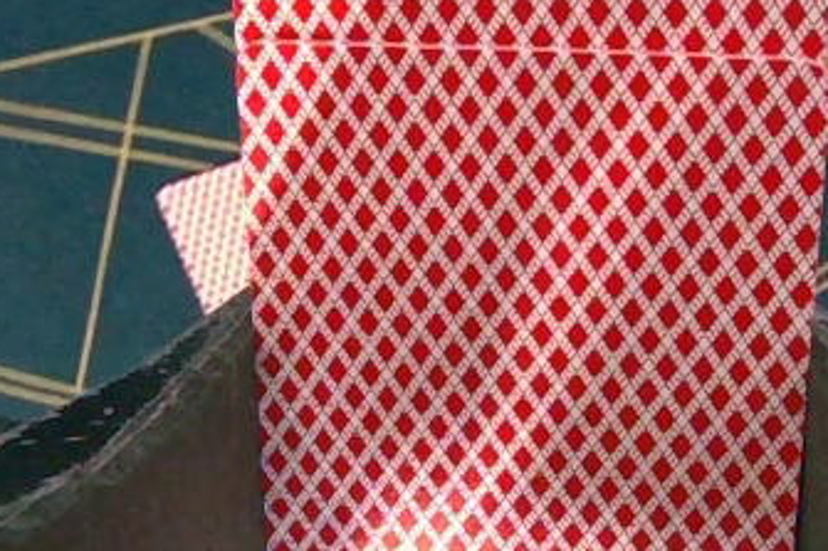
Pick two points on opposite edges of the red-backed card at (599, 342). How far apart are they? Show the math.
Physical size ~ 6.2 cm
Edges: (258, 339), (807, 345)
Size in the image = sqrt((807 - 258)**2 + (345 - 339)**2) = 549 px
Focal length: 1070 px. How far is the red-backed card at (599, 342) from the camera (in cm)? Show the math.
Distance = focal length * physical size / size in the image = 1070 * 6.2 / 549 = 12.1 cm
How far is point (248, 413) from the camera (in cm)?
11.8
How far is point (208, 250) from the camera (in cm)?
31.3
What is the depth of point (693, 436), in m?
0.117
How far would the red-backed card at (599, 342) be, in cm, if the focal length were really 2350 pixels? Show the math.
Distance = focal length * physical size / size in the image = 2350 * 6.2 / 549 = 26.5 cm
